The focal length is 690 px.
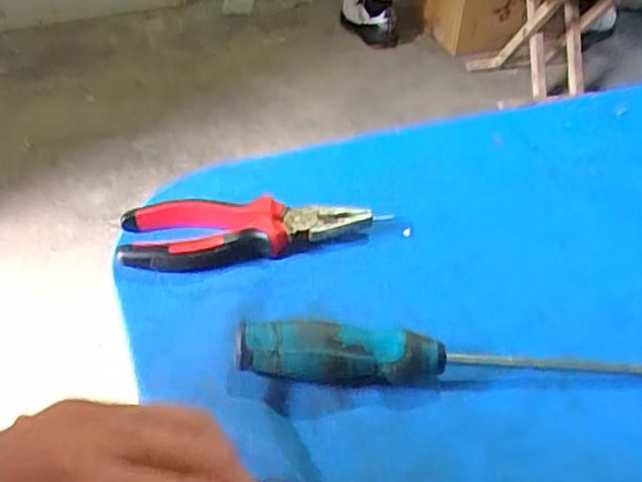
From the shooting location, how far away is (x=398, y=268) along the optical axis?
44.3 cm

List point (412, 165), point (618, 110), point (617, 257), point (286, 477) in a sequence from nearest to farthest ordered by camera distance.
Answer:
point (286, 477)
point (617, 257)
point (412, 165)
point (618, 110)

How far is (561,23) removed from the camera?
1795 mm

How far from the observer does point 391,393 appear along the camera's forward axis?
36.1cm

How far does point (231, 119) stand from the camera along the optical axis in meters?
1.818

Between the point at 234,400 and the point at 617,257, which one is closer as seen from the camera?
the point at 234,400

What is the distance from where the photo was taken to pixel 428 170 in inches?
19.95

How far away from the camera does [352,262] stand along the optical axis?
0.439 metres

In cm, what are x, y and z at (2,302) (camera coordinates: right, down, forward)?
(-67.5, 13.1, 140.4)

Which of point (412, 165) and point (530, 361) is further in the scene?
point (412, 165)

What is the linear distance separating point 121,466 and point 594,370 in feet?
0.872

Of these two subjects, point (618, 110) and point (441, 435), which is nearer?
point (441, 435)

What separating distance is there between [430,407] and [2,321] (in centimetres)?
129.3

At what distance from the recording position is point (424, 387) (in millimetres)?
365

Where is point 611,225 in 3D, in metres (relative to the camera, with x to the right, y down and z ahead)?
(0.188, -0.010, 0.469)

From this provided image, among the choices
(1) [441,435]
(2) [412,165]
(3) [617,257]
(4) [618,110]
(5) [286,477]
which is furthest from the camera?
(4) [618,110]

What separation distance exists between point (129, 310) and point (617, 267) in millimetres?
299

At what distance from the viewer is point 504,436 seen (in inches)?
13.70

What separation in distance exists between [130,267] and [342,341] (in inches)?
5.90

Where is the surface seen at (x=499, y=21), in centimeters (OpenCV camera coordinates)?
(46.9, -58.0, 188.6)

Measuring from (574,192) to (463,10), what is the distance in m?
1.542

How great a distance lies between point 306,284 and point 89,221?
1.131 m

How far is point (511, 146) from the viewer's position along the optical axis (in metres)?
0.533
